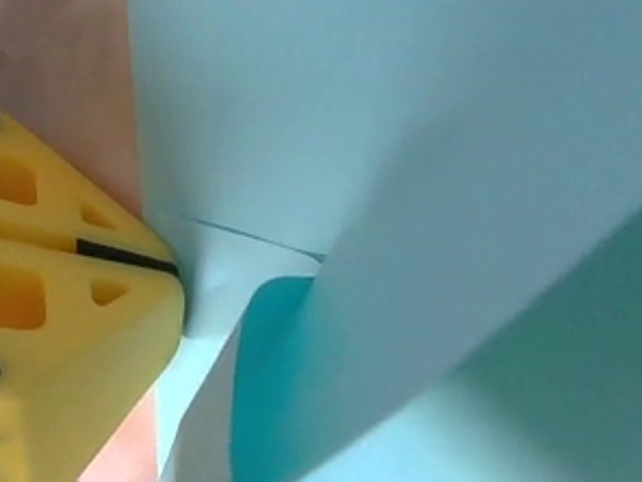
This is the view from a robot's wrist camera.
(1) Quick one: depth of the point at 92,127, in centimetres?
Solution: 12.8 cm, roughly.
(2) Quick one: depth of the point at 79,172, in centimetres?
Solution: 12.6 cm, roughly.
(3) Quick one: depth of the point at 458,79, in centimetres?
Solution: 9.3 cm, roughly.
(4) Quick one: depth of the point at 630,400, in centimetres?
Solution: 9.2 cm, roughly.
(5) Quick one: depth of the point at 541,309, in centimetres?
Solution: 9.4 cm, roughly.
